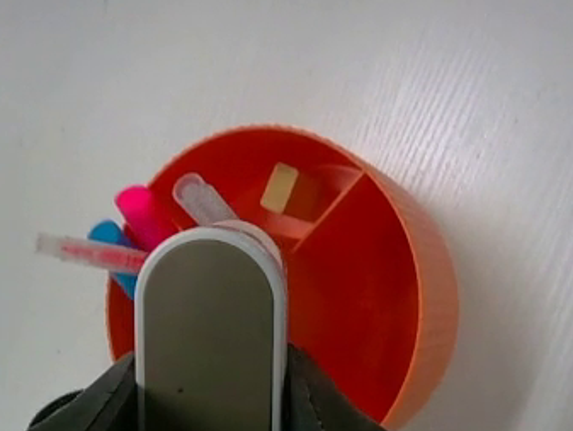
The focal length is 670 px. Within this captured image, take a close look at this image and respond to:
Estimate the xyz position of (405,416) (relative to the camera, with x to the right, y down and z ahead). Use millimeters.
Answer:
(51, 86, 285)

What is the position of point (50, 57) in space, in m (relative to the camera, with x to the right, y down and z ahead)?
(-0.166, -0.110, 0.471)

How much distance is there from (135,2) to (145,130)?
86 millimetres

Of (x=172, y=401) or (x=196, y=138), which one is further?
(x=196, y=138)

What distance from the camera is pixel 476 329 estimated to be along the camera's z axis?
32.5cm

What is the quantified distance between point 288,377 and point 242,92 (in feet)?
0.953

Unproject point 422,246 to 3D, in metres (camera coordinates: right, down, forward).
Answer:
(0.052, 0.012, 0.261)

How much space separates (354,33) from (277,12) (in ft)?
0.165

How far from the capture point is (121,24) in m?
0.446

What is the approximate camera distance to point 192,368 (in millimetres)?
121

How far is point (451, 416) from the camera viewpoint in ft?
1.065

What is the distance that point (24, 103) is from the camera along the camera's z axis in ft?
1.566

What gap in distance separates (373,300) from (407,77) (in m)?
0.117

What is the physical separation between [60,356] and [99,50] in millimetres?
206

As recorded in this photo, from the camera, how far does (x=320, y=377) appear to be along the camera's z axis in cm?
12.1

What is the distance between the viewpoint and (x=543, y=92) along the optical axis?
0.328 metres

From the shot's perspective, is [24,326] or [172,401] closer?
[172,401]

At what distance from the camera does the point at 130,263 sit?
9.82 inches

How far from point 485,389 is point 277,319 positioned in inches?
9.04

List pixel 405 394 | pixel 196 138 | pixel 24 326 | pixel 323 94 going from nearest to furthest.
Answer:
pixel 405 394 < pixel 323 94 < pixel 196 138 < pixel 24 326

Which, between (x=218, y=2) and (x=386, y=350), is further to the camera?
(x=218, y=2)

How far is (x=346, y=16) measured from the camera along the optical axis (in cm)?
37.7

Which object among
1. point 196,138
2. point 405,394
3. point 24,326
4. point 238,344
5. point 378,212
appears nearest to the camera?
point 238,344
